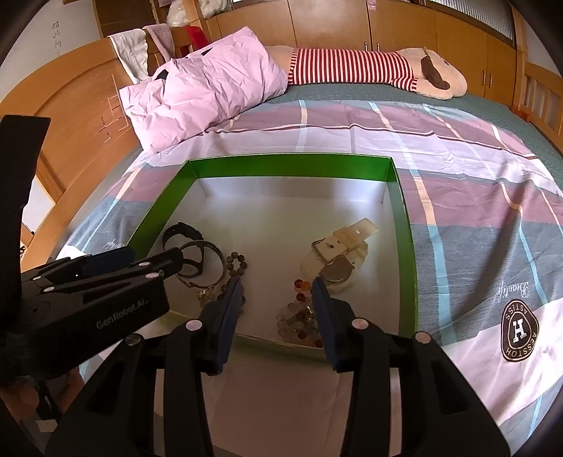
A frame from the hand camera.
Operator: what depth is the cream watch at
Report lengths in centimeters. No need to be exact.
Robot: 17 centimetres.
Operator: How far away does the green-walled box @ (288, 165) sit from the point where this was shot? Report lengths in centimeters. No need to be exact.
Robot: 26 centimetres.
